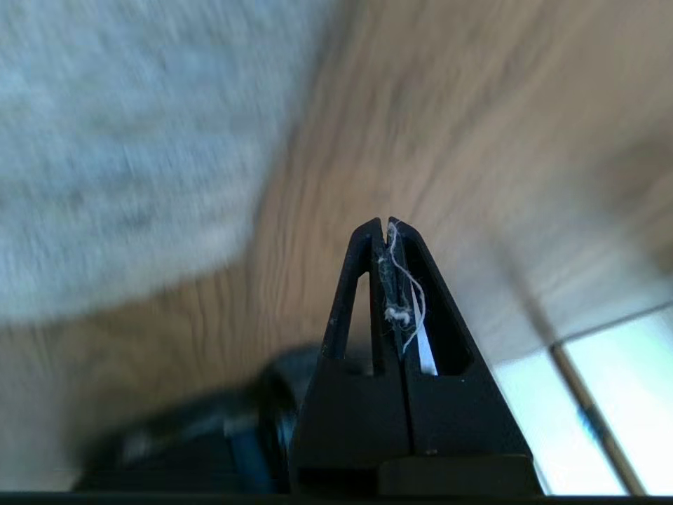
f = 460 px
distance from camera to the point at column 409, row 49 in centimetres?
18.5
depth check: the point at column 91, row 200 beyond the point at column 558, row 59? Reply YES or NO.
NO
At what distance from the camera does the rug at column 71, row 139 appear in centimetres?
16.0
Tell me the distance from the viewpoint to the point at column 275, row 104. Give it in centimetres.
17.2
